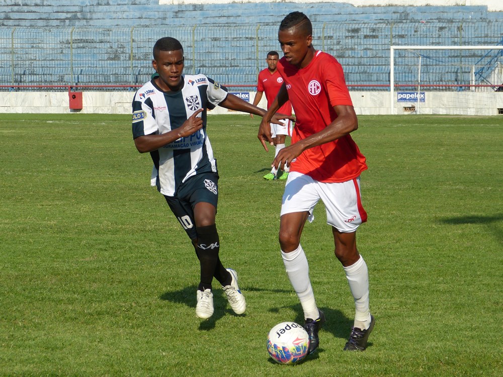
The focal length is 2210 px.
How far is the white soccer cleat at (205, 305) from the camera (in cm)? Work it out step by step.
Endpoints: (206, 289), (206, 319)
Real span ≈ 17.7 cm
Apparent span = 319 - 289 = 30 px
Depth = focal length · real span / apparent span = 2210 · 17.7 / 30 = 1303.9 cm
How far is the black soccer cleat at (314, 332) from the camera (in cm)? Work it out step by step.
Endpoints: (319, 309), (309, 354)
Real span ≈ 24.9 cm
Apparent span = √((319 - 309)² + (354 - 309)²) = 46 px
Depth = focal length · real span / apparent span = 2210 · 24.9 / 46 = 1196.3 cm
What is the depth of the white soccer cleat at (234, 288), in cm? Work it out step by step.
Endpoints: (226, 268), (241, 314)
Real span ≈ 29.9 cm
Apparent span = √((241 - 226)² + (314 - 268)²) = 48 px
Depth = focal length · real span / apparent span = 2210 · 29.9 / 48 = 1376.6 cm
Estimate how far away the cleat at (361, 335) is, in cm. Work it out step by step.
Endpoints: (371, 315), (356, 351)
Real span ≈ 21.5 cm
Apparent span = √((371 - 356)² + (351 - 315)²) = 39 px
Depth = focal length · real span / apparent span = 2210 · 21.5 / 39 = 1218.3 cm
